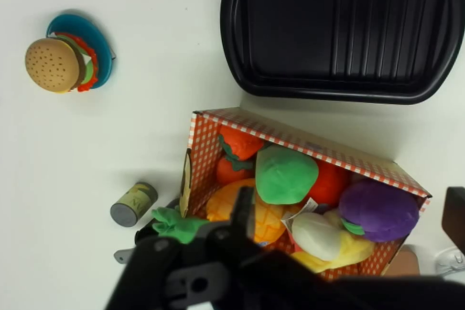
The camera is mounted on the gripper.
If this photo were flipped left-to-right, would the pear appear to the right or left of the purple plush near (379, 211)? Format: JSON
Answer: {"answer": "right"}
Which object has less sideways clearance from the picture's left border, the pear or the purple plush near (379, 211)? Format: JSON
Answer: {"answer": "the pear"}
